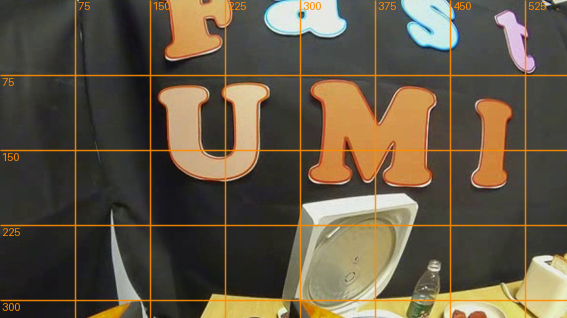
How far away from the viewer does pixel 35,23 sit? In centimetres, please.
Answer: 56.6
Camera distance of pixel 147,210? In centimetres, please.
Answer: 94.1
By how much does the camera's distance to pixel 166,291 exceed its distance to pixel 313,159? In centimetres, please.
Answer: 14.3
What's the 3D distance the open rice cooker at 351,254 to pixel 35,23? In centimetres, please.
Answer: 99.2
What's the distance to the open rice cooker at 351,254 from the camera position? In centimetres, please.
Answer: 46.5
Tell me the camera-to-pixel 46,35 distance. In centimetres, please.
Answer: 61.6
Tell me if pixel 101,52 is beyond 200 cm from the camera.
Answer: no
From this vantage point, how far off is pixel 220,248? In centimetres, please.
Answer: 92.7
